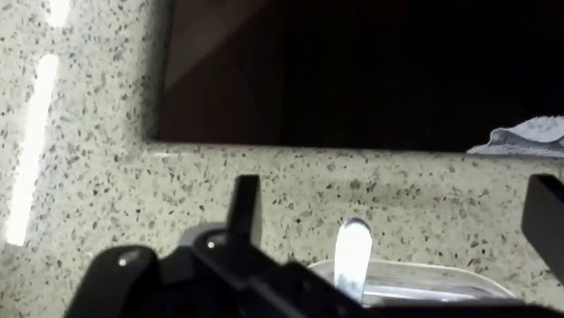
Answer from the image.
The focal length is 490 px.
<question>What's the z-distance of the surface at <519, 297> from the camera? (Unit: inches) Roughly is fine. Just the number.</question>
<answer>10</answer>
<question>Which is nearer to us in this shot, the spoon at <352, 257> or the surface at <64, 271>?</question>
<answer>spoon at <352, 257></answer>
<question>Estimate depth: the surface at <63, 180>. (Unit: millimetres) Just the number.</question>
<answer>298</answer>
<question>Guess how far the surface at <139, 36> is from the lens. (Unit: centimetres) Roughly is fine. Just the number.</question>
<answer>31</answer>
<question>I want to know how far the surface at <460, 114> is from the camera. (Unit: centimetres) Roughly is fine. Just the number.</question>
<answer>106</answer>
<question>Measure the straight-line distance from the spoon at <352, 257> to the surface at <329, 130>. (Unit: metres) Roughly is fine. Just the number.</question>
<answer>0.89</answer>
